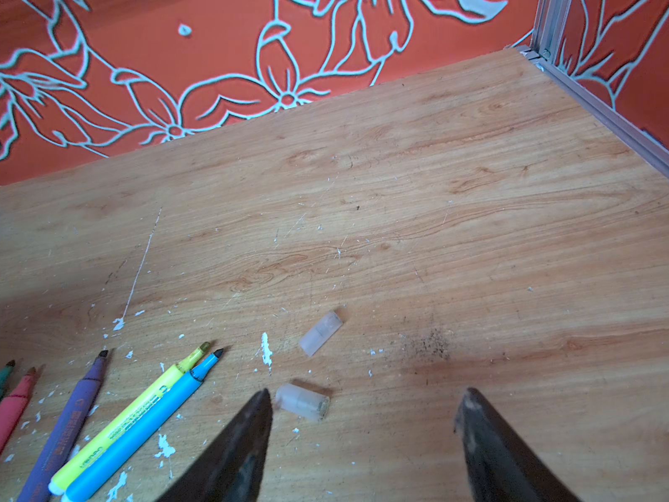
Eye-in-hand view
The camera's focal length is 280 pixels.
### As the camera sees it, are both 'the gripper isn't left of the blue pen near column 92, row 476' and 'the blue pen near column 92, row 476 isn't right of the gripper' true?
yes

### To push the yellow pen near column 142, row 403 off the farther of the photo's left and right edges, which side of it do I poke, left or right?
left

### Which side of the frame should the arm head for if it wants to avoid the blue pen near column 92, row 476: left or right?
right

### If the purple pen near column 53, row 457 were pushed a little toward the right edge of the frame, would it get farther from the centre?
no

